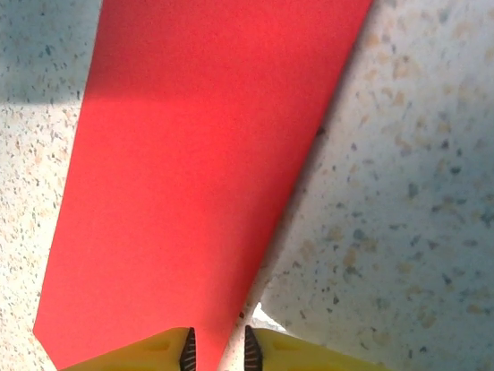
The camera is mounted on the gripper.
Distance the end effector must still advance to come level with the red sheet at <208, 92> in cm? Answer in JSON.
Answer:
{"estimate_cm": 4.4}
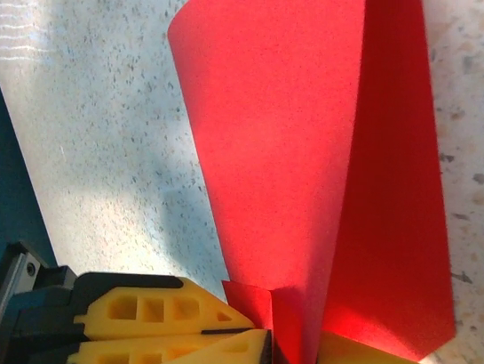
Distance the end effector must still advance to come level with the red paper at <312, 113> in cm? Answer in JSON.
Answer:
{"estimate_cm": 3.1}
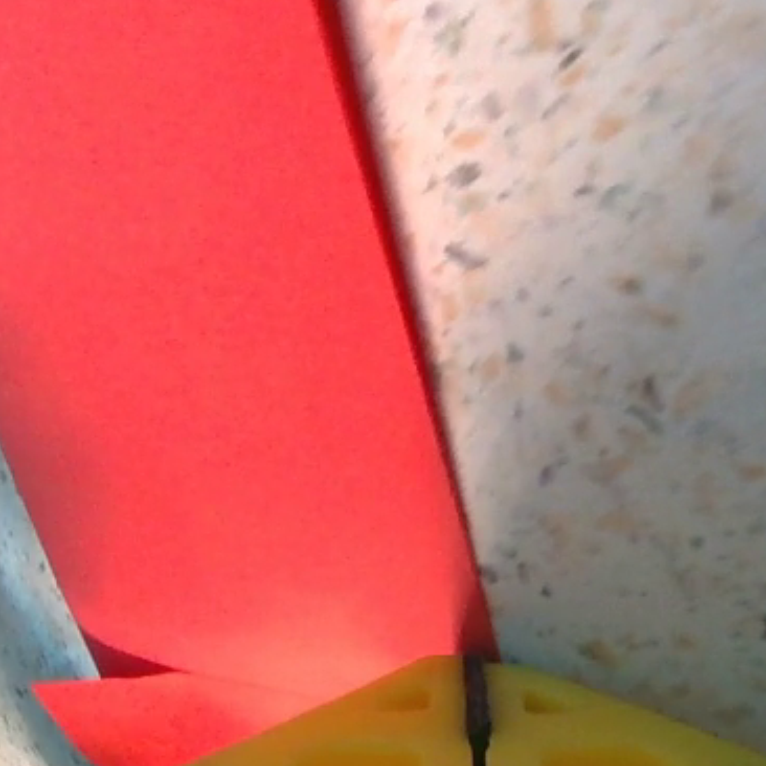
Distance the end effector must still advance to come level with the red sheet at <111, 124> in cm? Answer in JSON.
Answer:
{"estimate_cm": 3.5}
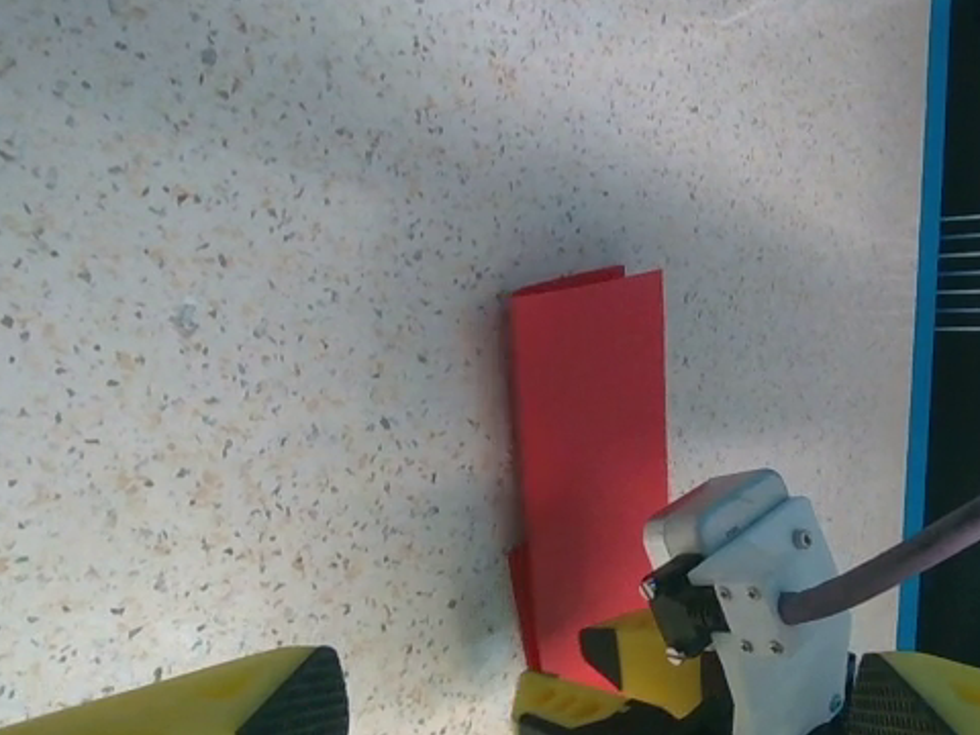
Distance the end effector must still advance to come level with the red paper at <589, 333> in cm? Answer in JSON.
Answer:
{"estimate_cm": 23.5}
